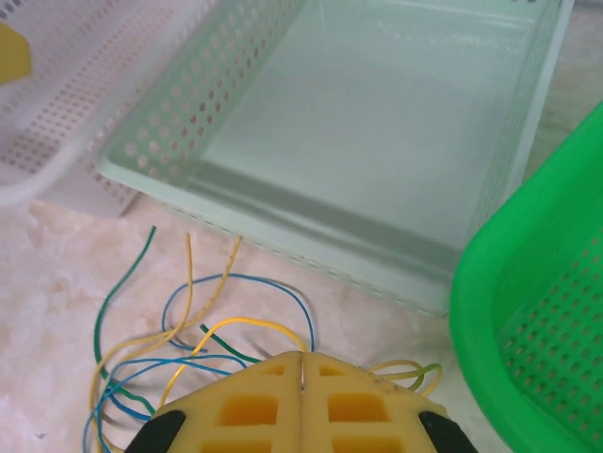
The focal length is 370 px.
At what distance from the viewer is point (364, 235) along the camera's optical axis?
0.280 meters

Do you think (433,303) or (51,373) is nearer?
(433,303)

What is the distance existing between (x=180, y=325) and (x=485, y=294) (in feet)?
0.673

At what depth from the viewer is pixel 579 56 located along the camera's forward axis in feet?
1.074

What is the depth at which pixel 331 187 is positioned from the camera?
30.3 cm

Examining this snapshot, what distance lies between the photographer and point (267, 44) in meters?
0.369

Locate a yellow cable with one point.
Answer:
(242,320)

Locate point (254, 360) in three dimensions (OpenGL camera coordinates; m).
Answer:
(-0.032, -0.089, -0.254)

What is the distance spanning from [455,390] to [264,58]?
335mm

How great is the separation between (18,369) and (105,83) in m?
0.297

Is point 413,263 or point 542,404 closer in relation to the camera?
point 542,404

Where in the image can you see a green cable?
(115,290)

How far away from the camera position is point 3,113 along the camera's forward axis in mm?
384

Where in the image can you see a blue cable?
(284, 289)

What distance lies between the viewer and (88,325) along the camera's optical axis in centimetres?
28.6

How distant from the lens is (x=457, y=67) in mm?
338

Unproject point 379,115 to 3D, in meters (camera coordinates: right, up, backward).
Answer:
(0.069, 0.102, -0.328)

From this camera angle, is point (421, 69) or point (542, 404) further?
point (421, 69)

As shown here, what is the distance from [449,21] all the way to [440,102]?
0.108 metres

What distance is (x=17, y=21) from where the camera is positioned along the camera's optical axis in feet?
1.243
